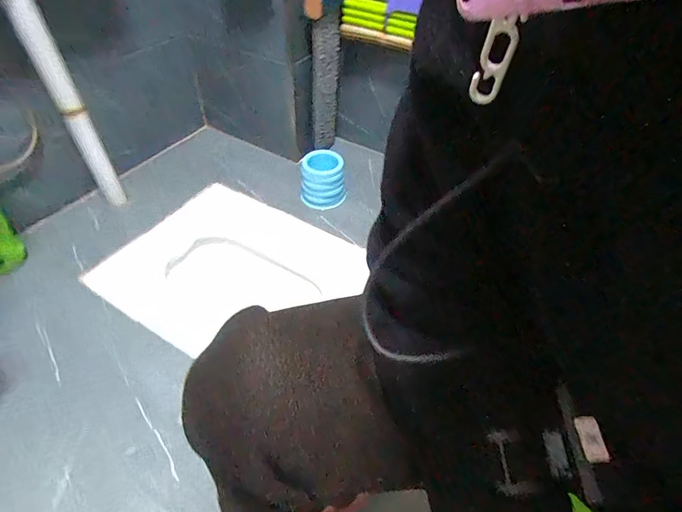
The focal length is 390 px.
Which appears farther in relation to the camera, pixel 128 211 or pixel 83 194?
pixel 128 211

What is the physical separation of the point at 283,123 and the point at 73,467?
96.3 cm

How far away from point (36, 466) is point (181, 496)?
0.255m

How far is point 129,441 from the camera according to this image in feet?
2.180

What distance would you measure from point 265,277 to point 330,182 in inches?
12.68

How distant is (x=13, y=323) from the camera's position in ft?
2.688

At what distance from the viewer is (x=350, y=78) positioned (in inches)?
43.53

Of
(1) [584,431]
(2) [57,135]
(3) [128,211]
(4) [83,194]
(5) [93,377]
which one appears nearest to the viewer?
(1) [584,431]

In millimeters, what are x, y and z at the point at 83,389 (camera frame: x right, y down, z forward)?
(-463, 241, 709)

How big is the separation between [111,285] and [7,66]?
1.571 ft

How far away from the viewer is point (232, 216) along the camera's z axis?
1085 millimetres

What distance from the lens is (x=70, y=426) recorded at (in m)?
0.681

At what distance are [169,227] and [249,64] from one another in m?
0.474

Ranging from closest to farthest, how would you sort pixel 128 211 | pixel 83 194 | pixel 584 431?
pixel 584 431, pixel 83 194, pixel 128 211

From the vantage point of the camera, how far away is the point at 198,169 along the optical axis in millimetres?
1216

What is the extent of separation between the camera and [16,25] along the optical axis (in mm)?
745

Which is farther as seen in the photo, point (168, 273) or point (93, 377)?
point (168, 273)

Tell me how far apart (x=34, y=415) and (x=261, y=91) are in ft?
2.957

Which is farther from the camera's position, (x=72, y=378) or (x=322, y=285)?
(x=322, y=285)

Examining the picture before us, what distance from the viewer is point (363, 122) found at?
1.201 m

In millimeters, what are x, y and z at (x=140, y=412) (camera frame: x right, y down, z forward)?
(-349, 273, 687)

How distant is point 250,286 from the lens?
1.099m

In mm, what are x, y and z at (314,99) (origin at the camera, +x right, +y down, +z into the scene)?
(-74, -437, 1105)
